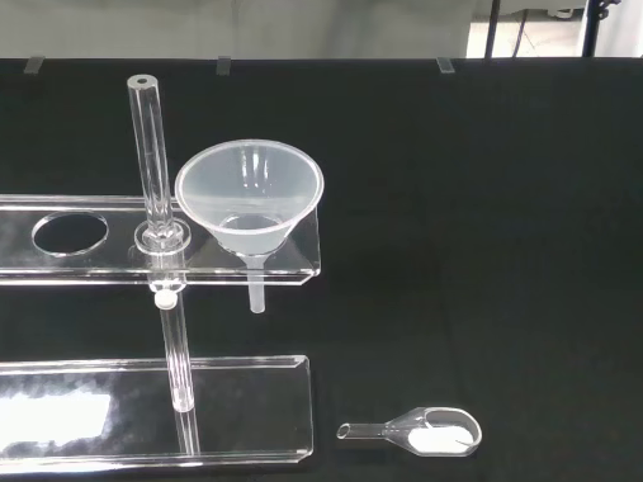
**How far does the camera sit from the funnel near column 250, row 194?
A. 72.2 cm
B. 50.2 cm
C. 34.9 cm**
B

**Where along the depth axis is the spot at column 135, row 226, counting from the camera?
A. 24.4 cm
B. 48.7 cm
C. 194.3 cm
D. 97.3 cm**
B

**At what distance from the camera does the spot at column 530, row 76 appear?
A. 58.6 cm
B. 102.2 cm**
B

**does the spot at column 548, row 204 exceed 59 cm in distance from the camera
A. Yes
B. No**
A

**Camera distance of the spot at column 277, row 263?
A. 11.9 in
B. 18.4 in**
B

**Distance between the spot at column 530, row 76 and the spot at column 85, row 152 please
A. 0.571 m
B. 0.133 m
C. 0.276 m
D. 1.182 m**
A

